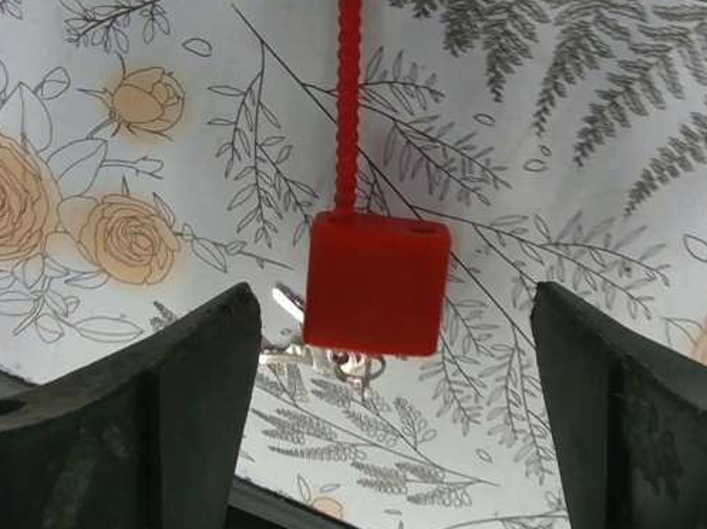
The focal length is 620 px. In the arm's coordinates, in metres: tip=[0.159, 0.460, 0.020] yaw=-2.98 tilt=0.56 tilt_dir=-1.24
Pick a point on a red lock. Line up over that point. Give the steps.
Red lock: pixel (377, 256)
Spot straight below the gripper: (395, 297)
Error right in the picture: about -0.003 m
Error up in the picture: about 0.012 m
Picture right, in the arm's axes = (cos(yaw), sin(yaw)) = (cos(-2.98), sin(-2.98)) = (-0.987, -0.161)
Picture up, in the arm's axes = (-sin(yaw), cos(yaw)) = (0.161, -0.987)
Move = error right * picture right + error up * picture up = -0.003 * (-0.987, -0.161) + 0.012 * (0.161, -0.987) = (0.005, -0.011) m
Target = tip + move = (0.159, 0.460) + (0.005, -0.011) = (0.164, 0.449) m
Length of the move = sqrt(0.005^2 + (-0.011)^2) = 0.012 m
Lined up already (within 0.02 m)? 0.012 < 0.02, so yes
